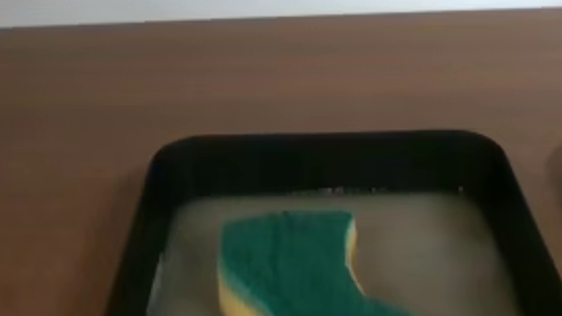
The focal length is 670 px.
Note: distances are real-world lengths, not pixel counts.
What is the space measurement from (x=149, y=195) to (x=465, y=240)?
0.547ft

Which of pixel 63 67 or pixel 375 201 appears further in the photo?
pixel 63 67

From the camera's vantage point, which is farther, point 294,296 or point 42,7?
point 42,7

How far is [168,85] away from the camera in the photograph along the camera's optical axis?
0.52m

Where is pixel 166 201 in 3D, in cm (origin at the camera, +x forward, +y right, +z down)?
(37.4, -6.3, 2.3)

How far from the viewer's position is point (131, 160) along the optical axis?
44.1 centimetres

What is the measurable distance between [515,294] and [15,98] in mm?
390

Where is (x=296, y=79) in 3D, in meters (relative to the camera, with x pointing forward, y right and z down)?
(0.519, 0.012, -0.061)

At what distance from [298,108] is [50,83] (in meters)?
0.21

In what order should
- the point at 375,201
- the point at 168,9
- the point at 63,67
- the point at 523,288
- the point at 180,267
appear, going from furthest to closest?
the point at 168,9, the point at 63,67, the point at 375,201, the point at 180,267, the point at 523,288

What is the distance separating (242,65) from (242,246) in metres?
0.26

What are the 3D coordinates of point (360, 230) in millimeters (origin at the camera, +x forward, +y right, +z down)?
(365, 43, 38)

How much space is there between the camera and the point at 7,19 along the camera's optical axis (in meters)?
0.63

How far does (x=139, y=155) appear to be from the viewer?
17.45 inches

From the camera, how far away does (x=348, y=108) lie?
48.0cm

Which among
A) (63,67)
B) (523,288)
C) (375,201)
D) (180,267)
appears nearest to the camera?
(523,288)

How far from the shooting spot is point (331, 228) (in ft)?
1.06

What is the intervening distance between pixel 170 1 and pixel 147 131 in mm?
192

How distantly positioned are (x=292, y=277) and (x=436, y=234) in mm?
100

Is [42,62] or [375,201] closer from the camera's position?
[375,201]

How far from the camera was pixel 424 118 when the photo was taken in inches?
18.30

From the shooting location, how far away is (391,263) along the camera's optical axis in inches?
13.56

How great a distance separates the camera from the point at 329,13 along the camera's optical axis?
617 millimetres
